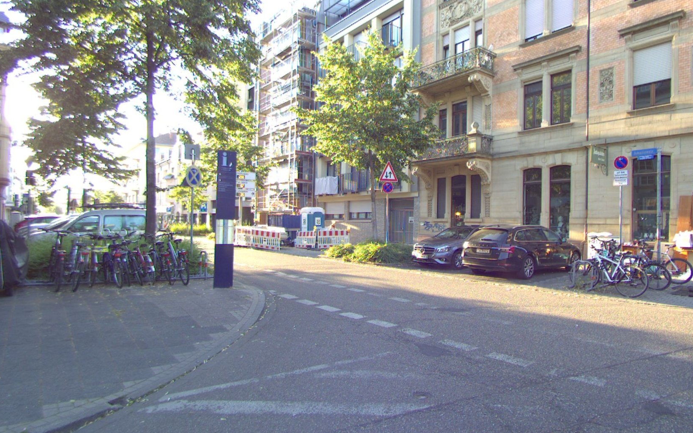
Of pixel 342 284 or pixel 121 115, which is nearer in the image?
pixel 342 284

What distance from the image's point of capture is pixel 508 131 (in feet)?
61.4

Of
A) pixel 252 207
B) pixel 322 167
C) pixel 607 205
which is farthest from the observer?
pixel 252 207

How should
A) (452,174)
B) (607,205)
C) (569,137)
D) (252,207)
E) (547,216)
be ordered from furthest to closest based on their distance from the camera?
1. (252,207)
2. (452,174)
3. (547,216)
4. (569,137)
5. (607,205)

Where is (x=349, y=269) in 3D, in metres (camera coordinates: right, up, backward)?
(0.10, -1.55, -12.67)

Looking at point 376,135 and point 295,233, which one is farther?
point 295,233

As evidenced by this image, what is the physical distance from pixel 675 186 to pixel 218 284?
14688mm

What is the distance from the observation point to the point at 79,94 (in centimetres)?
1122

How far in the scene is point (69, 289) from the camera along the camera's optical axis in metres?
7.73

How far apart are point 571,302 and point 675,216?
8707 mm

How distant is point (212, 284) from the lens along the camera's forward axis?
878cm

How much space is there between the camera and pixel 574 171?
53.9ft

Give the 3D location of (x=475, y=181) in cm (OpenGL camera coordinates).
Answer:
(631, 166, -2024)

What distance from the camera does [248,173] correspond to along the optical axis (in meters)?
28.2

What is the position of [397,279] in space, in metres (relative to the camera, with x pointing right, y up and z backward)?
(1.30, -1.53, -10.44)

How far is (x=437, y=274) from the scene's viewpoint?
12115 mm

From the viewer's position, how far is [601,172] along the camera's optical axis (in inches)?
609

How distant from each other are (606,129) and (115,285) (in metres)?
16.5

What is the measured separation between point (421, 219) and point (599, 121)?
976cm

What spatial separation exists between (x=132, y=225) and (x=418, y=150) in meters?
11.9

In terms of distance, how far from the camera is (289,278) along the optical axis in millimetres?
10503

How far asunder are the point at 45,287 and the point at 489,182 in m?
17.2

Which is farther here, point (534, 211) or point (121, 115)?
point (121, 115)
